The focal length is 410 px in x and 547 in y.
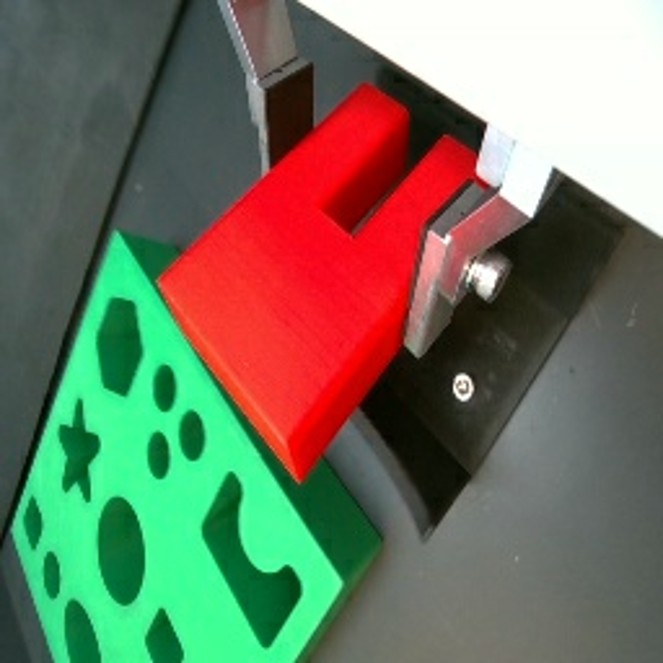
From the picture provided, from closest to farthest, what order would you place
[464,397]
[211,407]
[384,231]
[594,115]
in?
[594,115] < [384,231] < [464,397] < [211,407]

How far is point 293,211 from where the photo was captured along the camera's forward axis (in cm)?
14.5

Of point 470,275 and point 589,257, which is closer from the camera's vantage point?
point 470,275

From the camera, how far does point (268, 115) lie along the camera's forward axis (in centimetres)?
14.6

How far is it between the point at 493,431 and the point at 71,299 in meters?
0.371

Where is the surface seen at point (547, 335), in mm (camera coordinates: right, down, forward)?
(102, 0, 183)

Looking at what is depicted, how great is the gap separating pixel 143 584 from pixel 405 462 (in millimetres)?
189

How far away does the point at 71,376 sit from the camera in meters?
0.302

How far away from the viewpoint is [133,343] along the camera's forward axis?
1.020 feet

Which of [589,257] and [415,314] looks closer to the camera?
[415,314]

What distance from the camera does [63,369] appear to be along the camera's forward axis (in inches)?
15.70

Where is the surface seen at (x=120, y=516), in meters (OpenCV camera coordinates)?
(-0.147, 0.099, 0.292)

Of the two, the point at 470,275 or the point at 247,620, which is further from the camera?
the point at 247,620

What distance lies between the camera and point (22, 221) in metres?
0.347

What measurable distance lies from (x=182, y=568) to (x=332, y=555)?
0.100 meters

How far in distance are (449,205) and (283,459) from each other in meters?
0.074

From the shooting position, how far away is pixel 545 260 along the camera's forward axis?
0.174 meters

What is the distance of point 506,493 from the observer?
0.643 ft

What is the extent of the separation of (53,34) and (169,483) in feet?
0.894

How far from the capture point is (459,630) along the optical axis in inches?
8.07

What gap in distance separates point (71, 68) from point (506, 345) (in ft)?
1.152

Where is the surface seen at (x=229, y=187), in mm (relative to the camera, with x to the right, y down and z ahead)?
(-69, -80, 294)

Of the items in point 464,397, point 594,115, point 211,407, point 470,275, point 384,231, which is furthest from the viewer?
point 211,407
